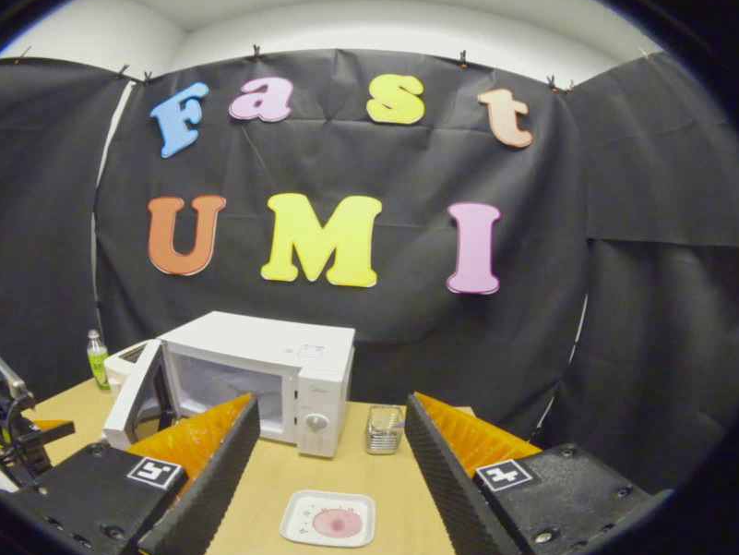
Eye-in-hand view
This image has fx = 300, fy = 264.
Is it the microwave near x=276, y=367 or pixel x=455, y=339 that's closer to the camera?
The microwave near x=276, y=367.

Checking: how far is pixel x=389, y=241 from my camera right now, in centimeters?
About 91.9 cm.

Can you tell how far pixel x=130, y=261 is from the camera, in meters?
About 0.855 m.

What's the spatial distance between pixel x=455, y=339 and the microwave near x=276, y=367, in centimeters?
About 60.6 cm.

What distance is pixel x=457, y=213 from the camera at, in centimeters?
About 89.5 cm.

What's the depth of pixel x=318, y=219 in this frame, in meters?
About 0.911 m.

